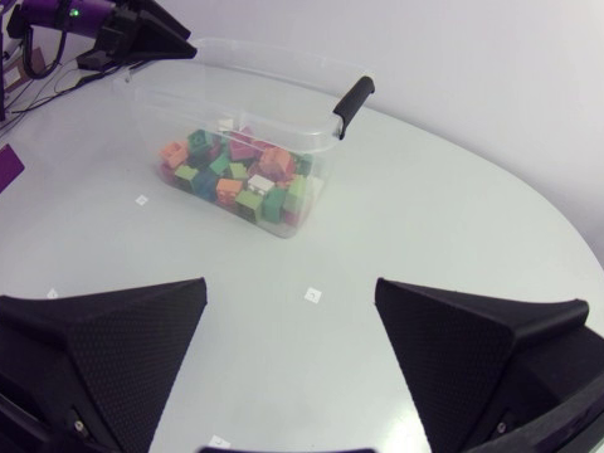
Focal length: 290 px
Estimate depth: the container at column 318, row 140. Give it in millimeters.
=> 209 mm
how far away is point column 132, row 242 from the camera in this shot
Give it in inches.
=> 13.1 in
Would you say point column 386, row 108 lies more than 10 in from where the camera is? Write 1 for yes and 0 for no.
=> 1
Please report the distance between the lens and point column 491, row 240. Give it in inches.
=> 15.3 in
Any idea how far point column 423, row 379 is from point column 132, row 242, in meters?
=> 0.369 m
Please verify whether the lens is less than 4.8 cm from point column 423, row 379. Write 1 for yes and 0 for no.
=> 0
